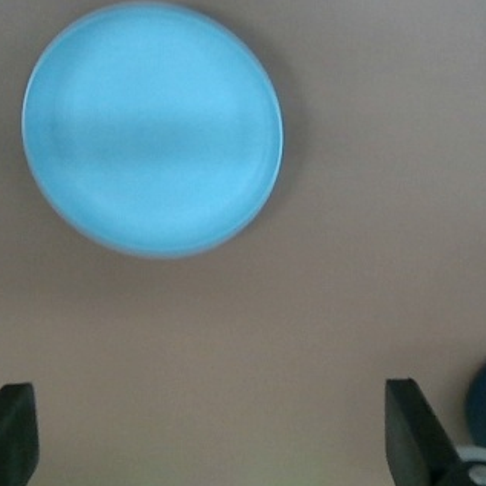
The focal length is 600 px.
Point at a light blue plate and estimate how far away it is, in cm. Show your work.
Position in the image: (154, 120)
Opposite edges: (23, 130), (281, 130)
Span in pixels = 281 - 23 = 258 px
Real span ≈ 19.9 cm
Distance = focal length * real span / span in pixels = 600 * 19.9 / 258 = 46.3 cm
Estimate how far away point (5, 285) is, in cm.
53.3
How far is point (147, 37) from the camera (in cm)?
44.6
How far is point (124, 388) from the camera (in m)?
0.570
